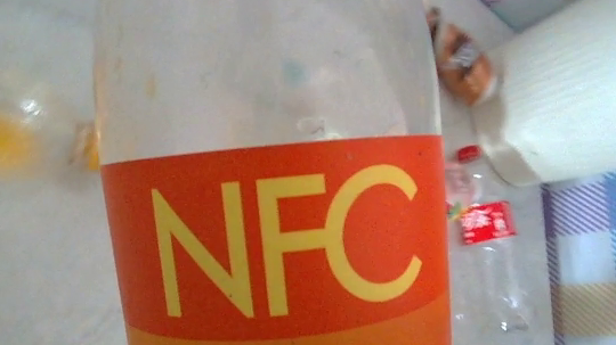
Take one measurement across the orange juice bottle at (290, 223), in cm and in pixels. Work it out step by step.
Physical size: about 5.1 cm
Endpoints: (110, 232), (443, 216)
Apparent size = sqrt((443 - 110)^2 + (232 - 216)^2) = 333 px
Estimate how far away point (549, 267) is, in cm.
81.1
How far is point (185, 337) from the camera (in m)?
0.059
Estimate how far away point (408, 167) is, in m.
0.062
